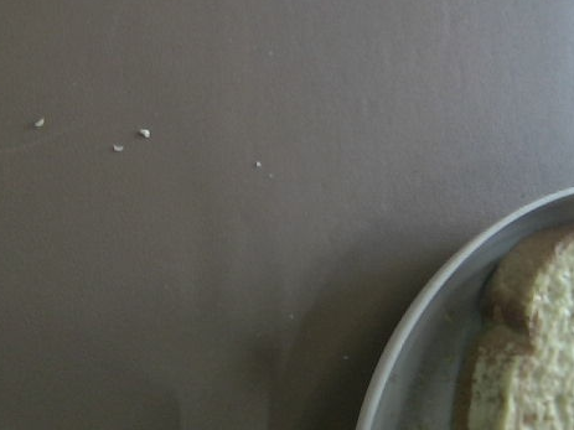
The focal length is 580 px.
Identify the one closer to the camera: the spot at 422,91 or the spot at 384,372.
the spot at 384,372
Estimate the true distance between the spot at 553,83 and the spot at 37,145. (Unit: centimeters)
18.2 centimetres
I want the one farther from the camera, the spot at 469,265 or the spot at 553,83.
the spot at 553,83
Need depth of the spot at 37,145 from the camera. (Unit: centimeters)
15.7 centimetres
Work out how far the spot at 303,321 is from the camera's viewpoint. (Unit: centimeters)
18.0 centimetres
